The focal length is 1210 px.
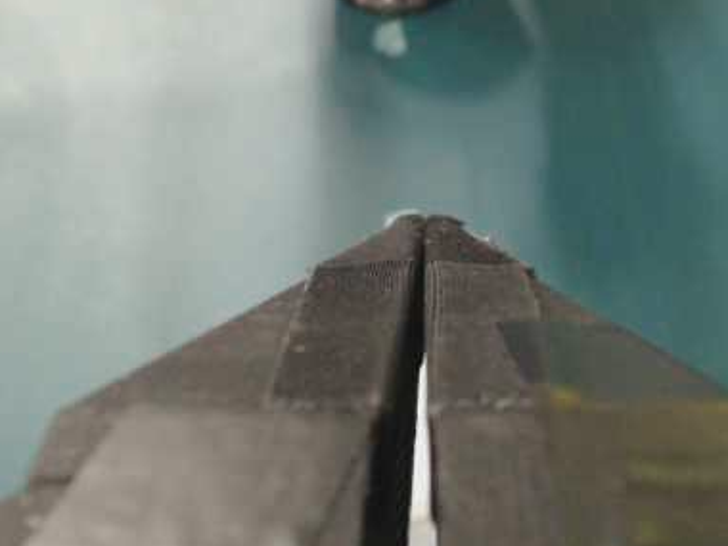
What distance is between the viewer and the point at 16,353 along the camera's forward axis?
0.426 meters

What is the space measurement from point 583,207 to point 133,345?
0.166 m

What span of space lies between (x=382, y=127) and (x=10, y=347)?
157mm

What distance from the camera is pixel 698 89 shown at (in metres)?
0.458

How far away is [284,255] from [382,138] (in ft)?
0.204

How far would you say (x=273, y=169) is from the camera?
45.9 centimetres

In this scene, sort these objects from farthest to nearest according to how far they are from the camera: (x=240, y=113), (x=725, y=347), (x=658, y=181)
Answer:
(x=240, y=113) → (x=658, y=181) → (x=725, y=347)

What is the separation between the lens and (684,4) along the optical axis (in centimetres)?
48.3

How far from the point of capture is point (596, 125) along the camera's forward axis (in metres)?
0.454

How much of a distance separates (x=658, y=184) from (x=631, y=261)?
0.117 feet

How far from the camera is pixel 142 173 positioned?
0.465 meters

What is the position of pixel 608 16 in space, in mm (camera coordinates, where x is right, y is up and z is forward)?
(100, 106, 484)

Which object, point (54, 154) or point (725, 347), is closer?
point (725, 347)

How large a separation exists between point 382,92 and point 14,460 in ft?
0.632

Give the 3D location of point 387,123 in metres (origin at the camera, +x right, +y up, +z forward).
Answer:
(0.009, 0.058, 0.465)

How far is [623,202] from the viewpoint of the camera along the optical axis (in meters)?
0.433

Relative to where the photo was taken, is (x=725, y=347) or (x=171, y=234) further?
(x=171, y=234)

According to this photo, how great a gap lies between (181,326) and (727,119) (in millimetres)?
217

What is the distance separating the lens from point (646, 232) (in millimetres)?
425

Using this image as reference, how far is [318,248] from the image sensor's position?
0.437 meters

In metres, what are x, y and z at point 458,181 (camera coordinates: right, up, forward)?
(0.035, 0.034, 0.446)

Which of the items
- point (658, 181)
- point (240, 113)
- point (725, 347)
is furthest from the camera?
point (240, 113)

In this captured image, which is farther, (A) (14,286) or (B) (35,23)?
(B) (35,23)
